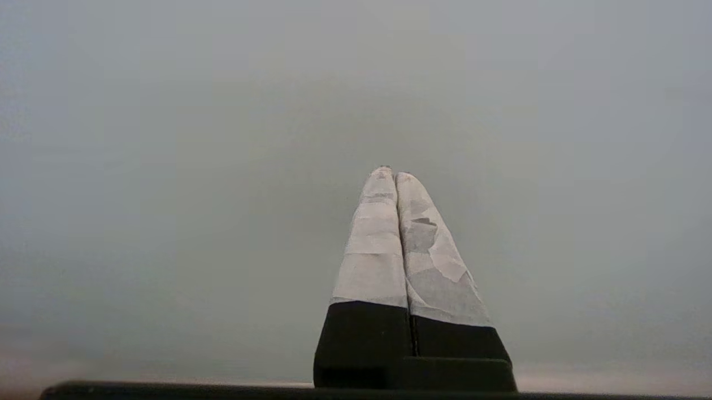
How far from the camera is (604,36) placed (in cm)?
28.8

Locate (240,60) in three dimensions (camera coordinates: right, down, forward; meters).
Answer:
(-0.096, -0.116, 0.300)

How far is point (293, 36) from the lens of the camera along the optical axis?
291mm

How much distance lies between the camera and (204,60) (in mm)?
300

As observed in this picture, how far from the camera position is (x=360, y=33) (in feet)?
0.949

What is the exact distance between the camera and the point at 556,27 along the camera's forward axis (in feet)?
0.940

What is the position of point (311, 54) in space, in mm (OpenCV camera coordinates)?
(-37, -120, 297)

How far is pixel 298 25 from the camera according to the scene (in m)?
0.286

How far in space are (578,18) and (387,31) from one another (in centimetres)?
15.3

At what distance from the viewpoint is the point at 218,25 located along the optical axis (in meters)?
0.288

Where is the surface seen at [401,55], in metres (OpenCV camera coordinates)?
(0.037, -0.120, 0.297)

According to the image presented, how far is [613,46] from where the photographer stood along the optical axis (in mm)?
291

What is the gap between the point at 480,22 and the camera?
0.936ft
